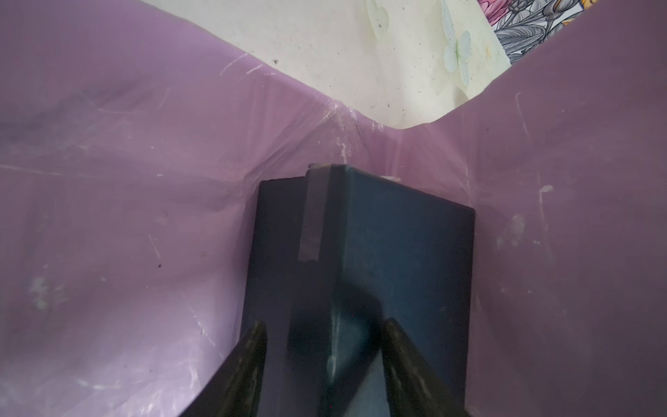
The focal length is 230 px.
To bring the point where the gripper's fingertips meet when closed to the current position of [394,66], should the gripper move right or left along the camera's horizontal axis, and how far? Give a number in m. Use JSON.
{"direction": "right", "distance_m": 0.070}

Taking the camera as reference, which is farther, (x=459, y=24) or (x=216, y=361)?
(x=459, y=24)

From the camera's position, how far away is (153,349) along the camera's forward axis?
109 millimetres

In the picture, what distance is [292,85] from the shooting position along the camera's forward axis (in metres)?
0.156

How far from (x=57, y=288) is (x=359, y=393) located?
0.119 metres

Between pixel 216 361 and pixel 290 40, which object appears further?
pixel 290 40

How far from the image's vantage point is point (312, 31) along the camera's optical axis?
167 mm

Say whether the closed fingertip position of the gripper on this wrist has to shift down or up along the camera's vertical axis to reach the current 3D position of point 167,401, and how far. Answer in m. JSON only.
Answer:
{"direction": "down", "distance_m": 0.040}

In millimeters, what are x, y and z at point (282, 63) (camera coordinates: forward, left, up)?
(151, 28, 83)

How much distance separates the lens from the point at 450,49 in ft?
1.053

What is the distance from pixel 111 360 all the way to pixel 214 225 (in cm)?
6.5

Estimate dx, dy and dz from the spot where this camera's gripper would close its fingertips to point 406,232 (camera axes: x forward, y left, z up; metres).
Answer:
(0.006, -0.036, 0.038)

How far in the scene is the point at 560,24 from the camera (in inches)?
18.82

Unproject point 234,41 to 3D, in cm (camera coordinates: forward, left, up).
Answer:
(13.1, 5.1, 8.3)

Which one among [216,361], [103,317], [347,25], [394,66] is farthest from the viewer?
[394,66]

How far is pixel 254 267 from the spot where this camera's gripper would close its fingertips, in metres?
0.056

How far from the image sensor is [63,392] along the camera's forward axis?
9.1 centimetres

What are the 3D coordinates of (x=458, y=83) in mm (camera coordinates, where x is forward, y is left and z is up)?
(340, -194, 159)

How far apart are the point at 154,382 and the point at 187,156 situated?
10.1 centimetres

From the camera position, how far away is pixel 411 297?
10.0 cm

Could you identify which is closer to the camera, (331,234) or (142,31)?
(331,234)

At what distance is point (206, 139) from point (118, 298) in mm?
77

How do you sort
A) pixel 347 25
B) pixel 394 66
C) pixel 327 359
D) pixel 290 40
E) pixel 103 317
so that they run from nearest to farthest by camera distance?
1. pixel 327 359
2. pixel 103 317
3. pixel 290 40
4. pixel 347 25
5. pixel 394 66

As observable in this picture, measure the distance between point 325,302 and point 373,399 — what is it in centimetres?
4.1

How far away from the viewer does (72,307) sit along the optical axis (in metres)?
0.092

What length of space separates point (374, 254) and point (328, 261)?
19 millimetres

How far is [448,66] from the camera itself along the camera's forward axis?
0.315 m
